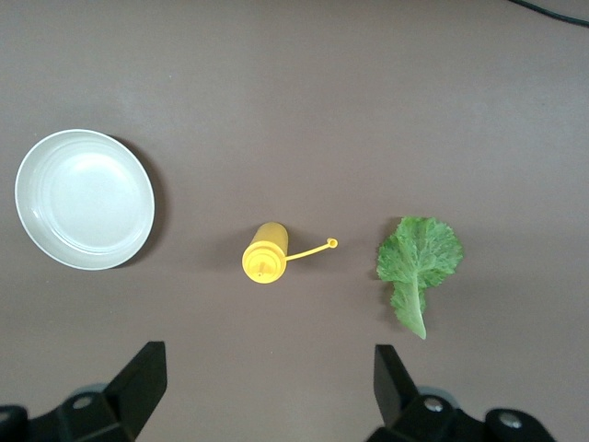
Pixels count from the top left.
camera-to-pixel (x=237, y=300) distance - 54.3 cm.
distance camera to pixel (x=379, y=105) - 48.4 cm.
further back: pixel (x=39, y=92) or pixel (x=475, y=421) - Pixel (x=39, y=92).
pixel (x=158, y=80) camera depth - 48.8 cm.
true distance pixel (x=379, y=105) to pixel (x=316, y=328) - 33.9 cm.
